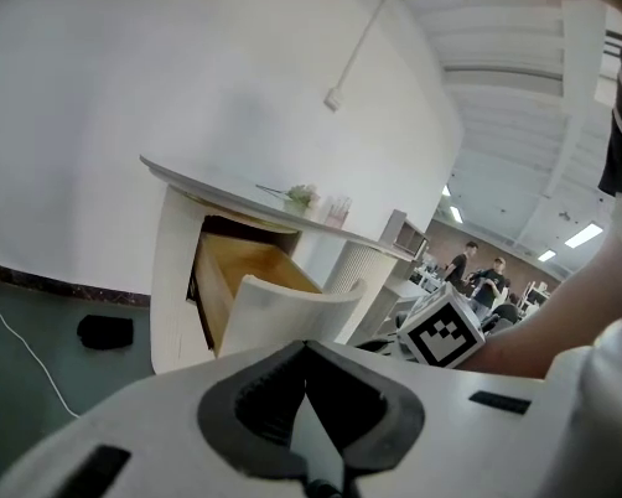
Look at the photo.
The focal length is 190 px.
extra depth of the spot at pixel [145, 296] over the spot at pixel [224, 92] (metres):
0.145
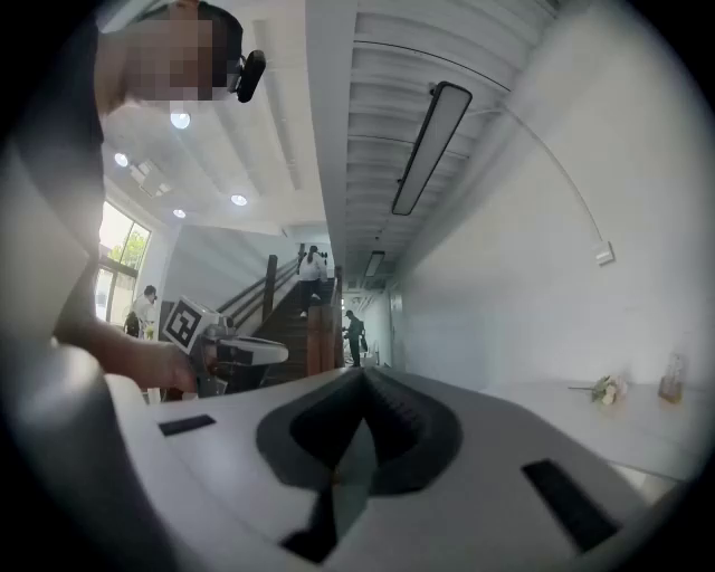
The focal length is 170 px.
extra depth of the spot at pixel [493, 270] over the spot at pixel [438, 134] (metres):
0.330
